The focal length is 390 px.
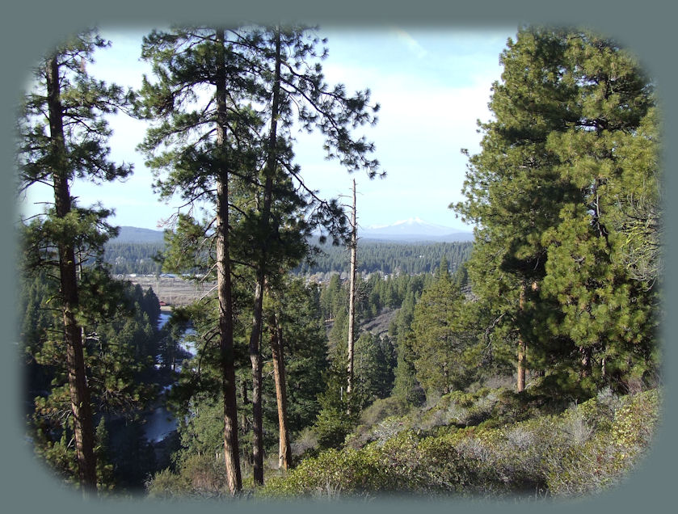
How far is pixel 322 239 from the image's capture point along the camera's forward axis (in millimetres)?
8023

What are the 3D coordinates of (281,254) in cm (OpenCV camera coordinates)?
(-109, -5, 739)

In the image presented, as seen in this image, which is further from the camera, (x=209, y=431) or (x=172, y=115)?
(x=209, y=431)

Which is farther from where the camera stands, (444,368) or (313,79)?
(444,368)

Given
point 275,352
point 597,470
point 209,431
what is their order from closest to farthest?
point 597,470
point 275,352
point 209,431

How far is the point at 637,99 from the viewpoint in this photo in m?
9.44

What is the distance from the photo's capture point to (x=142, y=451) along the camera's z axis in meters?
32.2

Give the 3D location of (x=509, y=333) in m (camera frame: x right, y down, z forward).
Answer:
(5.21, 2.33, 11.89)

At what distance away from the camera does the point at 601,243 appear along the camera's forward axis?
8391 millimetres

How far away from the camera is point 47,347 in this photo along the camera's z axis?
8.12 m

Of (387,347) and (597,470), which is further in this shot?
(387,347)

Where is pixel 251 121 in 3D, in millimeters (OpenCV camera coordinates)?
(-1682, -2609, 7496)

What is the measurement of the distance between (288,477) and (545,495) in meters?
3.34

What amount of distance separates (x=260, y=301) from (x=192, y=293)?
233 centimetres

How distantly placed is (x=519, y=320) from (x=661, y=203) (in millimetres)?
4513

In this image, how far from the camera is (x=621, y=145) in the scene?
9.02 m

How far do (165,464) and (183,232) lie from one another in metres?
32.1

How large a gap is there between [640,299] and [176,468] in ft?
88.1

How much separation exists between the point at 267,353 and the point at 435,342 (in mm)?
15505

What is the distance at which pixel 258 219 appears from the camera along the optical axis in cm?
741

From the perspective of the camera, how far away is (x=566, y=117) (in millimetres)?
10742

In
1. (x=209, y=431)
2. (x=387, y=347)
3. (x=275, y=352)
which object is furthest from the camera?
(x=387, y=347)

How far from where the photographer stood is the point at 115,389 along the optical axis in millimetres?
8086
